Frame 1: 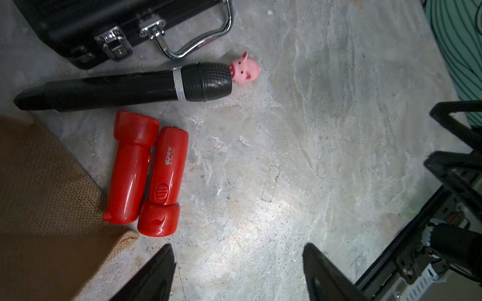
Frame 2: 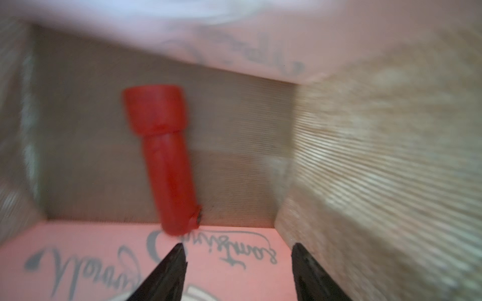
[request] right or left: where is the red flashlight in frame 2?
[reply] left
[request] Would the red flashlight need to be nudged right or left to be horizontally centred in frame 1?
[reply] right
